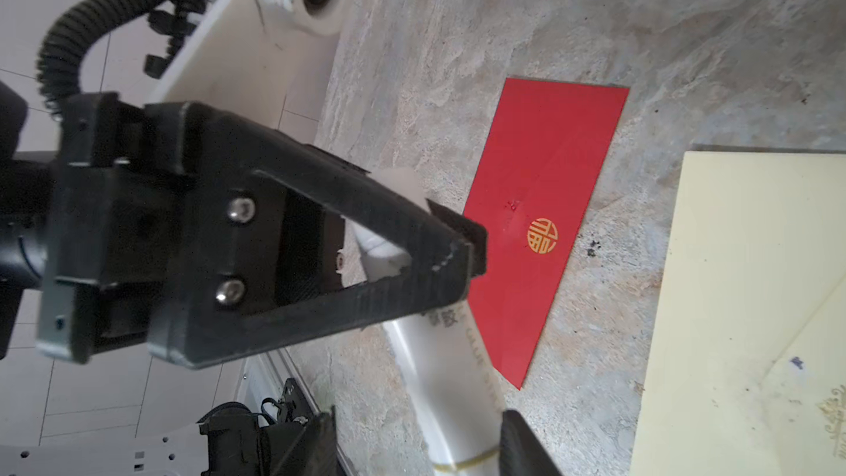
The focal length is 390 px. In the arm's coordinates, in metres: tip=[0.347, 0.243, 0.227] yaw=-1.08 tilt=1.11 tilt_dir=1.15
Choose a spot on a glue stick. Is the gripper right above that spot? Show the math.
Glue stick: pixel (444, 379)
Going straight down, the gripper lands at: (438, 427)
Gap right in the picture ≈ 0.003 m
Gap up in the picture ≈ 0.011 m
Picture right, in the arm's axes = (cos(yaw), sin(yaw)) = (cos(-1.08), sin(-1.08)) = (0.471, -0.882)
Picture up, in the arm's axes = (-sin(yaw), cos(yaw)) = (0.882, 0.471)
Move = gap right · picture right + gap up · picture up = 0.003 · (0.471, -0.882) + 0.011 · (0.882, 0.471) = (0.011, 0.003) m
New position = tip + move = (0.347, 0.243) + (0.011, 0.003) = (0.358, 0.246) m
Distance to move = √(0.011² + 0.003²) = 0.011 m
Lined up (within 0.02 m)? 0.011 < 0.02, so yes
